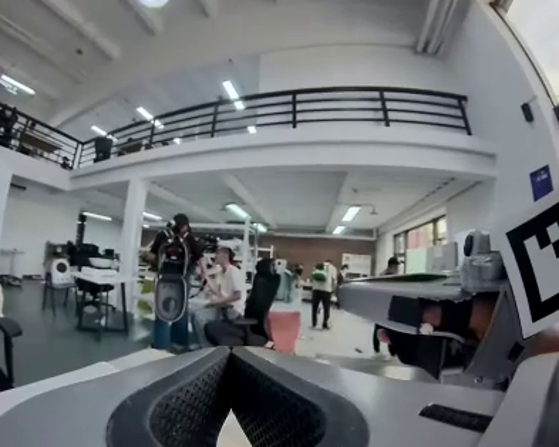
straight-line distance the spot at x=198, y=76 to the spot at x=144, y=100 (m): 1.9
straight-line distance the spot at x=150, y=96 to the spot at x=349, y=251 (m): 7.1
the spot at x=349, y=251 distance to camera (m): 6.0
